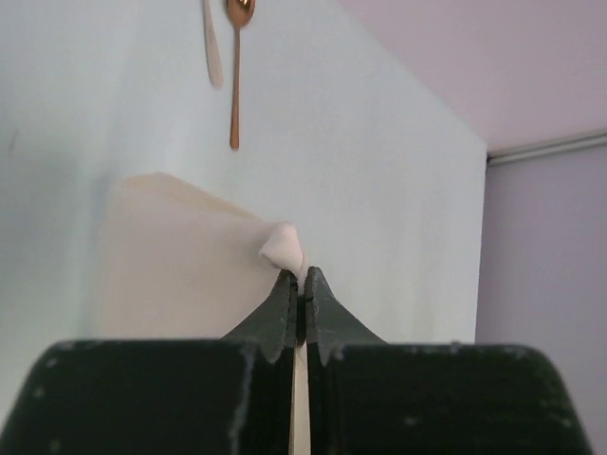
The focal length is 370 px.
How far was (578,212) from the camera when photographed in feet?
2.625

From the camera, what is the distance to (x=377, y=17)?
59.6 cm

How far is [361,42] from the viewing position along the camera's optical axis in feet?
2.048

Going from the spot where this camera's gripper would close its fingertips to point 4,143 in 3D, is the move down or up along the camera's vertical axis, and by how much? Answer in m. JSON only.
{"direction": "up", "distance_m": 0.089}

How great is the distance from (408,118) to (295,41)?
0.279 metres

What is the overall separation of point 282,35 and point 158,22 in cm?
17.5

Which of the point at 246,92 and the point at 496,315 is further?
the point at 496,315

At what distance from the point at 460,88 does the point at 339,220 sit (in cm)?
41.2

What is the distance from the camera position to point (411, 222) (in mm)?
682

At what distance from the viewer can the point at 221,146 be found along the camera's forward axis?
1.427ft

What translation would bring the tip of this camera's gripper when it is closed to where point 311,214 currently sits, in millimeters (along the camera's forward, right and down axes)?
(372, 9, -40)

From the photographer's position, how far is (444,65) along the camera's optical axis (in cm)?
67.9

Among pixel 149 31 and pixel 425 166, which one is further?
pixel 425 166

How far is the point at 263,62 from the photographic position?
1.589 feet

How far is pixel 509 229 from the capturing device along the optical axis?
0.896 meters

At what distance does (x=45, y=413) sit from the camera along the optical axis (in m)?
0.031

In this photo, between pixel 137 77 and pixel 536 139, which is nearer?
pixel 137 77

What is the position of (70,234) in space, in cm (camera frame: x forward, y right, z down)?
(32.9, -21.2, 0.4)

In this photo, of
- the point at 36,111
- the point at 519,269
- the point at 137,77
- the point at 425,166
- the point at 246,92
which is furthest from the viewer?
the point at 519,269

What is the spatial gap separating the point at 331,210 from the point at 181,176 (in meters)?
0.228

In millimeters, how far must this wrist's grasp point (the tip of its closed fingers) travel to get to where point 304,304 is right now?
42

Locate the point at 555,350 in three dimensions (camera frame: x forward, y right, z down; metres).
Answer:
(0.765, 0.518, 0.250)

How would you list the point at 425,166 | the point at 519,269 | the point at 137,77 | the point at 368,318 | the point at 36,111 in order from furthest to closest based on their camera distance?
the point at 519,269
the point at 425,166
the point at 368,318
the point at 137,77
the point at 36,111

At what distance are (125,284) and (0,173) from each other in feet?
0.437

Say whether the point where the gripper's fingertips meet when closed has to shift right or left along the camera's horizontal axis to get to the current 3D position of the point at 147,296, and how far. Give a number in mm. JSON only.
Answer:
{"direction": "left", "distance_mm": 136}

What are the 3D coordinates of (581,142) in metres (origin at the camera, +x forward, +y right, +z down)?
(0.820, 0.615, -0.197)
